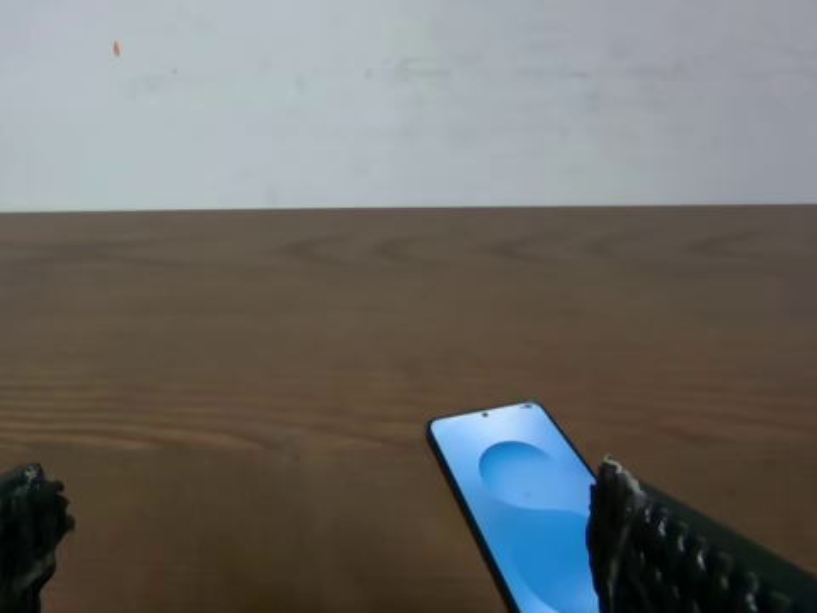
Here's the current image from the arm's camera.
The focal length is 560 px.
Question: With 100 mm more along my pointing direction, would I still be short of the phone at (518,474)? Yes or no?
Answer: yes

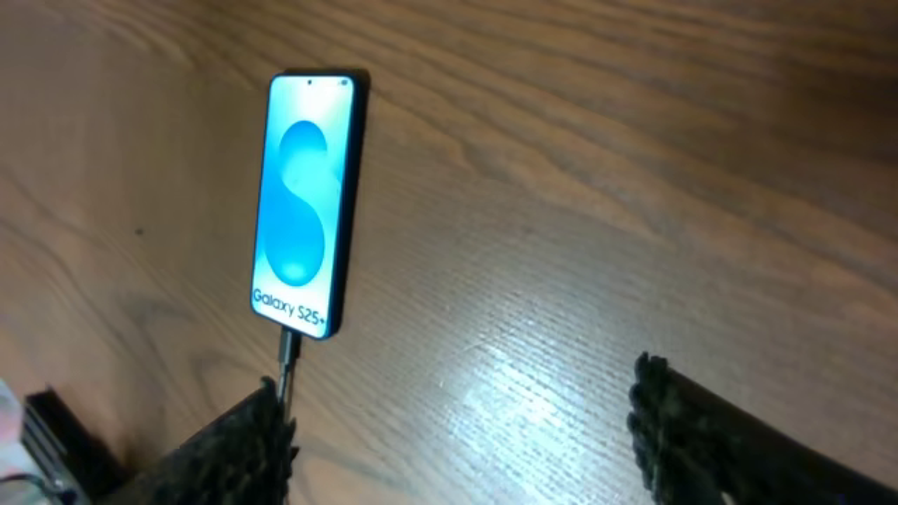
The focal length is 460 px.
Question: With 340 mm more along my pointing direction, would I still be short of the phone at (316,97)? Yes or no?
Answer: no

